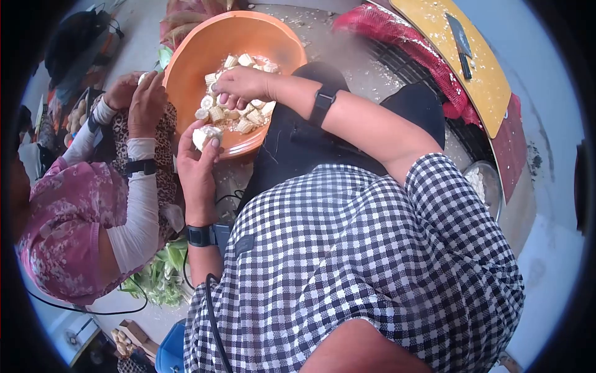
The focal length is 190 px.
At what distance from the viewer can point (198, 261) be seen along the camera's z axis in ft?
0.93

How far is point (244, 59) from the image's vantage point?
0.58m

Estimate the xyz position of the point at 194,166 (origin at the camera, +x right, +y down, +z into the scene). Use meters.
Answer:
(-0.156, -0.032, 0.255)

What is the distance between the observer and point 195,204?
26.1cm

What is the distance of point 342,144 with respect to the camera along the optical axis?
30.4 centimetres

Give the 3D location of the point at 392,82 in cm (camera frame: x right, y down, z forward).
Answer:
(38.8, -43.4, 62.7)

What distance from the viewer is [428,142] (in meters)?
0.21

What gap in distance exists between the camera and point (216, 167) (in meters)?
0.68

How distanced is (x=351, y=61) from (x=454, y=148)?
62.9cm

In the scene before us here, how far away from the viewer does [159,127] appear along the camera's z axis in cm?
41.0

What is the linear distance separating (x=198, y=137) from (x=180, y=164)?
0.169ft

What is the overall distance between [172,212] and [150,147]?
0.695 feet

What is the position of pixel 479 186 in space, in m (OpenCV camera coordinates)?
(0.863, -0.007, 0.589)

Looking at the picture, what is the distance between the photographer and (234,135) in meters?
0.66

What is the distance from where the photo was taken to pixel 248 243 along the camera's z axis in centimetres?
21.4
